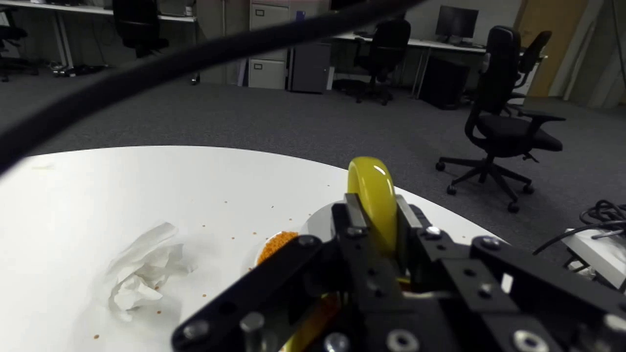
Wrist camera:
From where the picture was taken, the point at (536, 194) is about 242.2 centimeters away.
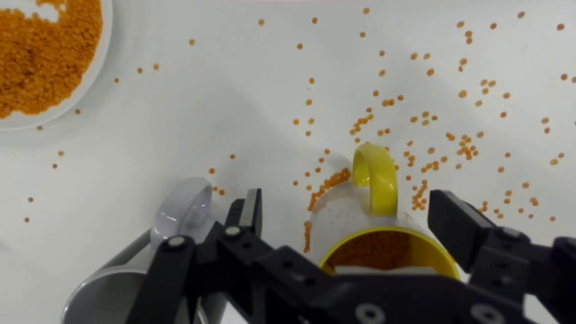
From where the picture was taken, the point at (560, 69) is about 23.8 centimeters away.
